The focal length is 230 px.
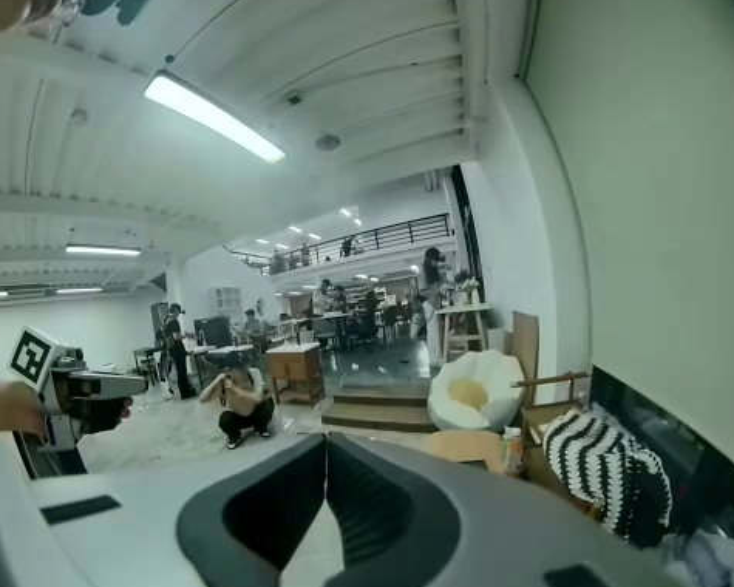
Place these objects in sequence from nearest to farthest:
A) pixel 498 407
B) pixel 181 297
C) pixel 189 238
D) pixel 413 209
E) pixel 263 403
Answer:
pixel 498 407 < pixel 263 403 < pixel 189 238 < pixel 181 297 < pixel 413 209

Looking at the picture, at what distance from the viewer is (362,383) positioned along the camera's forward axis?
2.875 m

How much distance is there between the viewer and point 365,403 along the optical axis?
2483mm

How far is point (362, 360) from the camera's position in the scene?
3843 millimetres

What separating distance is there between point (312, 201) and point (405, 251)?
2.900 meters

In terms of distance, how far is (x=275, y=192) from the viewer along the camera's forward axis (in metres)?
2.917

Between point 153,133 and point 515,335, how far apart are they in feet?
11.945

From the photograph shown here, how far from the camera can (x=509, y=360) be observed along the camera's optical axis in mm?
1898

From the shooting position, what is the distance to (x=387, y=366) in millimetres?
3382

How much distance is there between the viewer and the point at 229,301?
15.157ft

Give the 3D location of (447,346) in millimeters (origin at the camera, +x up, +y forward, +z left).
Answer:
(-604, 2673, -947)

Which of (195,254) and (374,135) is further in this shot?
(195,254)

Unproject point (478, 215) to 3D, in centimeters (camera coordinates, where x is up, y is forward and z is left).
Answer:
(111.7, 322.7, -158.2)

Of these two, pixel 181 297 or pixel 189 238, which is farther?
pixel 181 297

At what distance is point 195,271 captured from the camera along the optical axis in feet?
14.077

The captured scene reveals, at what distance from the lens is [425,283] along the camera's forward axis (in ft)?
9.857

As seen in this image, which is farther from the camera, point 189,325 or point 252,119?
point 189,325

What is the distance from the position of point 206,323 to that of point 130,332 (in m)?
2.428

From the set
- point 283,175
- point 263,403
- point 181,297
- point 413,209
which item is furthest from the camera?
point 413,209

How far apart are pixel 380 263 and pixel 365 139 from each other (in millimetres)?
3247

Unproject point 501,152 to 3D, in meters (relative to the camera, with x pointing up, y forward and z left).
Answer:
(1.128, 1.668, -1.080)

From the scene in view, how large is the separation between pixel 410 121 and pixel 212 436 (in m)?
3.856

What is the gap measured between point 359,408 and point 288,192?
9.477ft
